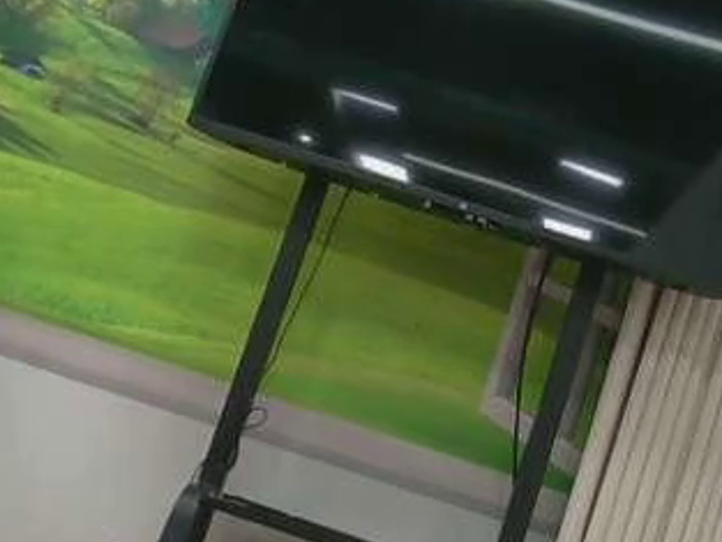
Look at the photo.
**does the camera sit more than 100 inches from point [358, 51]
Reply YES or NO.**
NO

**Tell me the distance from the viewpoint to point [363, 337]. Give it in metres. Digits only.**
1.683

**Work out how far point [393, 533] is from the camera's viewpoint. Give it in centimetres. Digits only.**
158.6

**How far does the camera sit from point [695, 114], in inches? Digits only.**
59.5

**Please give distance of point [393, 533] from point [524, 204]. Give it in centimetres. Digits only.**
62.5

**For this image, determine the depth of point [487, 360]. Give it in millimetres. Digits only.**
1675

